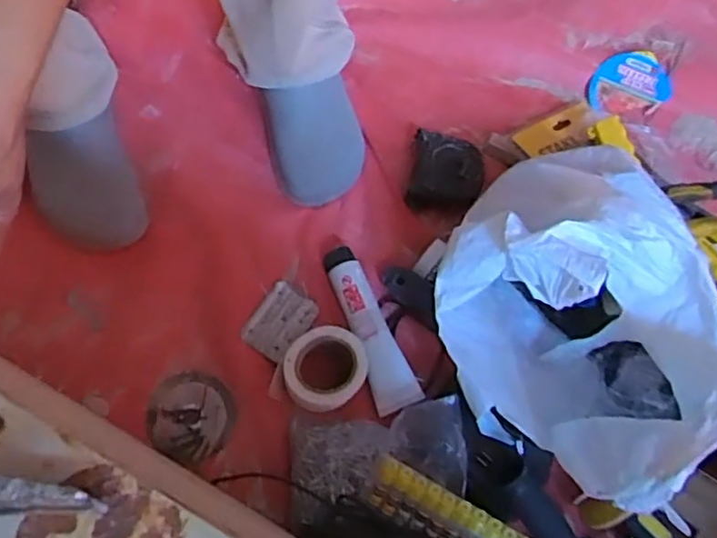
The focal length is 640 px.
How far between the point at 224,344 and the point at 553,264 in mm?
328

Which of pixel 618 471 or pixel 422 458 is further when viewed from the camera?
pixel 422 458

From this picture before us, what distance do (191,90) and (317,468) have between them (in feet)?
1.474

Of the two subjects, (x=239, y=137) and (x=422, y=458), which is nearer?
(x=422, y=458)

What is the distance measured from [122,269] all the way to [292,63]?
10.97 inches

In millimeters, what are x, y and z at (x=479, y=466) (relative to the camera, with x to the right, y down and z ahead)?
(108, 178, 587)

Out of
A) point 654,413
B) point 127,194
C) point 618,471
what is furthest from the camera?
point 127,194

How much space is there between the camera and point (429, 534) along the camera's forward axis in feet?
1.812

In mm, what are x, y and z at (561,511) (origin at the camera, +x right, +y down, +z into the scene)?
(183, 219, 596)

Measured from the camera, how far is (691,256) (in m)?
0.533

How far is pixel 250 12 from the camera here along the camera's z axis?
0.554 metres

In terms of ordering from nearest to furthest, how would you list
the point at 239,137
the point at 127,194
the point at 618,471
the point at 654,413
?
the point at 618,471
the point at 654,413
the point at 127,194
the point at 239,137

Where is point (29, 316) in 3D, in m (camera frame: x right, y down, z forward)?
(-0.338, 0.049, 0.636)

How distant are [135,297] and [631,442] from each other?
48.3cm

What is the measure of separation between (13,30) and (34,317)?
0.400m

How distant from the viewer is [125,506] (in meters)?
0.221

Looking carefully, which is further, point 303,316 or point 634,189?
point 303,316

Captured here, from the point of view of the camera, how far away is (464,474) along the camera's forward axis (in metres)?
0.569

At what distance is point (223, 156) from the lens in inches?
28.45

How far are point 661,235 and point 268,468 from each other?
40.9 cm

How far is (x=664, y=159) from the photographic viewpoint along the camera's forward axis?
2.644 ft

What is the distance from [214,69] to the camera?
748 mm

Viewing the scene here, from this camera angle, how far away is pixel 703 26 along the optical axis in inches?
33.38
